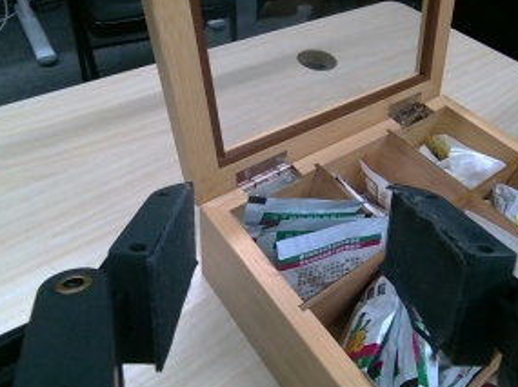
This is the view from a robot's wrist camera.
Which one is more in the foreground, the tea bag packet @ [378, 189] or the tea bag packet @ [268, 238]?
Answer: the tea bag packet @ [268, 238]
